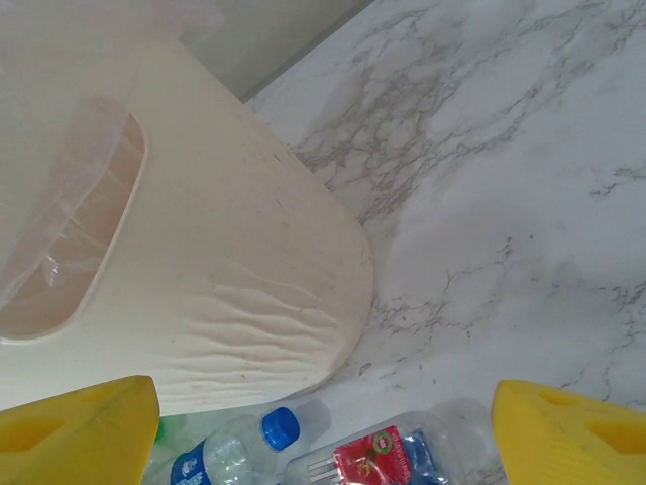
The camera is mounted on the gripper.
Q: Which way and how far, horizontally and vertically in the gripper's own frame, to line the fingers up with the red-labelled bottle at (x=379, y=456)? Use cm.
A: right by 3.5 cm, down by 16.1 cm
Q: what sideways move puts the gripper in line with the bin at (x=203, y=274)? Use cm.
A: left by 5.7 cm
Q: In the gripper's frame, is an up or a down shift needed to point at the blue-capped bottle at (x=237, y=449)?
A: down
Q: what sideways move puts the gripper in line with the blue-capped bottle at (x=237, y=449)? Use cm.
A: left by 7.3 cm
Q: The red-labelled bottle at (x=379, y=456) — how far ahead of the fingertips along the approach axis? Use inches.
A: about 4.3 in
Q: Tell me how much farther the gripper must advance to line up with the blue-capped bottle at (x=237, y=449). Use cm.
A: about 15.8 cm
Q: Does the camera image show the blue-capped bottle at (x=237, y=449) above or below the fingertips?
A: below
